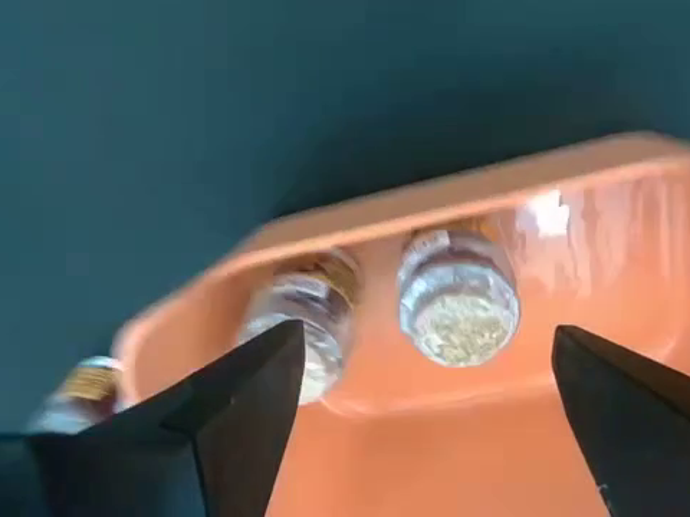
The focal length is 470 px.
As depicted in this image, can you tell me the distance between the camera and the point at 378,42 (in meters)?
0.154

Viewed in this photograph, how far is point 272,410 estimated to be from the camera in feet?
0.278

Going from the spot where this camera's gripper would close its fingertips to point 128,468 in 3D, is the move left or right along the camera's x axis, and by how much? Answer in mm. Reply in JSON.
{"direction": "left", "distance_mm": 42}

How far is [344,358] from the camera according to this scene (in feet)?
0.535

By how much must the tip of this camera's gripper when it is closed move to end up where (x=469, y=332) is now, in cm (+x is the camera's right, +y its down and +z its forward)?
(1.6, 0.4, 3.0)

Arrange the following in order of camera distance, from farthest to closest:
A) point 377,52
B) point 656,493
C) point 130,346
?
point 377,52, point 130,346, point 656,493

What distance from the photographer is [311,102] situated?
0.552 feet

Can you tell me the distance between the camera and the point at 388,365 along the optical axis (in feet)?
0.716

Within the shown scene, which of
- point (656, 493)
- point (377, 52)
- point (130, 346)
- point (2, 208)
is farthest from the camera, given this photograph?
point (2, 208)

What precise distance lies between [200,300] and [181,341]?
1.4cm

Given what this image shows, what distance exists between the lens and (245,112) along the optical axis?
0.571ft

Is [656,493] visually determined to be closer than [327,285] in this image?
Yes

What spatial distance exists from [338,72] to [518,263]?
10.1 centimetres

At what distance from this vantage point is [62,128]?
7.44 inches

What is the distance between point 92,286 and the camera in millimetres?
229

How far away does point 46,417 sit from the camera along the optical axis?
0.225 m

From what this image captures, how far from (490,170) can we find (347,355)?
83 millimetres

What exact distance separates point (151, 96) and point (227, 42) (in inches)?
1.45

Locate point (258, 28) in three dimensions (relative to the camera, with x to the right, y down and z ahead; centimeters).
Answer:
(-2.9, -7.7, 15.9)

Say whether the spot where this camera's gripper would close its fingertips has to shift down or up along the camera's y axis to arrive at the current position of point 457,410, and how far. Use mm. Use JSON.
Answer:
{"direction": "down", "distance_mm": 54}

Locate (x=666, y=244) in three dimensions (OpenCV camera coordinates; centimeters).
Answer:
(12.6, -0.5, 16.9)

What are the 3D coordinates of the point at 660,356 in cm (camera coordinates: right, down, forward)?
(14.0, 4.4, 19.2)

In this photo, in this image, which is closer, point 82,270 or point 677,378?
point 677,378

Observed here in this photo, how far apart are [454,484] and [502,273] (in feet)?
0.366

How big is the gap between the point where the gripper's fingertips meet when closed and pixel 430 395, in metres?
0.128

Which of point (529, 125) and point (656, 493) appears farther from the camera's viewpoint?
point (529, 125)

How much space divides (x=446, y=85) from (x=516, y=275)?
81mm
